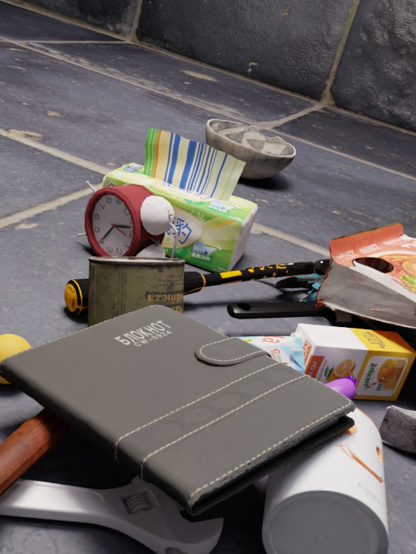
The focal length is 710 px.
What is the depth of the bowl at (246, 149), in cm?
134.4
